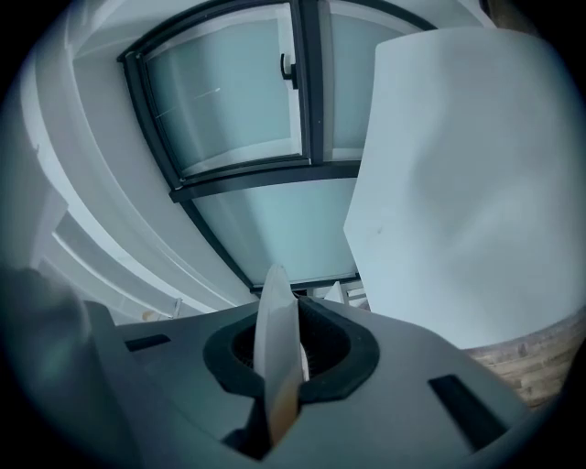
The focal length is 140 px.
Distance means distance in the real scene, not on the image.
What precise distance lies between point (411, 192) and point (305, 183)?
25.04 inches

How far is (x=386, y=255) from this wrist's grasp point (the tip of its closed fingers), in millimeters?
414

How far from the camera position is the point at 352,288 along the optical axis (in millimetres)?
2034

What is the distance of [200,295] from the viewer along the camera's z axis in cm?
112.6

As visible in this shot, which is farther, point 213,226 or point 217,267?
point 217,267

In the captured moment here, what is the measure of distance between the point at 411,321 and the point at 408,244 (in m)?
0.208

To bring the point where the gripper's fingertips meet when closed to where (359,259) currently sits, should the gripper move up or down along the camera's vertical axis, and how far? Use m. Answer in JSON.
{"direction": "down", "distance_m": 0.078}

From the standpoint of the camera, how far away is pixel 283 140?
0.638m

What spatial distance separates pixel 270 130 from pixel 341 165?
1.333ft

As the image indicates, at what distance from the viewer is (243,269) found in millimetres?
1561

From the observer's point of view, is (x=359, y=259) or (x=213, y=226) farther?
(x=213, y=226)

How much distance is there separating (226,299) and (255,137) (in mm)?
1652

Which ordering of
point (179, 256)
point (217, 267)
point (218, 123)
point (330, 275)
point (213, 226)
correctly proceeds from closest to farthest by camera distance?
point (218, 123) → point (179, 256) → point (213, 226) → point (217, 267) → point (330, 275)

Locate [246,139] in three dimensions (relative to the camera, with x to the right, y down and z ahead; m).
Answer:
(-0.245, -0.468, 0.610)

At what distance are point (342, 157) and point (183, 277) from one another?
147.5 cm

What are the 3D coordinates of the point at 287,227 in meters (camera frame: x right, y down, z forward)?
(-0.062, -0.031, 1.099)

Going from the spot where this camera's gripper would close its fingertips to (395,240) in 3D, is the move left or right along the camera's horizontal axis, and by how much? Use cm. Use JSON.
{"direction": "right", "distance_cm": 29.4}

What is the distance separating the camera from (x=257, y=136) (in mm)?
609

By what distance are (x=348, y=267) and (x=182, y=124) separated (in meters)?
2.061

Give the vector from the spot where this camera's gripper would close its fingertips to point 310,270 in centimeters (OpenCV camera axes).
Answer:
(20.9, 44.2, 160.0)

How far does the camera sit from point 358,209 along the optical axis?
56.7 centimetres

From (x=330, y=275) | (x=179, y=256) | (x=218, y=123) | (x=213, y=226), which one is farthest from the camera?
(x=330, y=275)

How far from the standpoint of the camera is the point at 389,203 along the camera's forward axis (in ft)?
1.166

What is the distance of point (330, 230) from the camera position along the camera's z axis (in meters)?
1.169

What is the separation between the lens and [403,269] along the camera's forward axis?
31.4 cm

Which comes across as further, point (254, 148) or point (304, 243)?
point (304, 243)

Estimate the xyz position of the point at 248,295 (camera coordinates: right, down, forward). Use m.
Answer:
(-0.650, 0.898, 1.795)
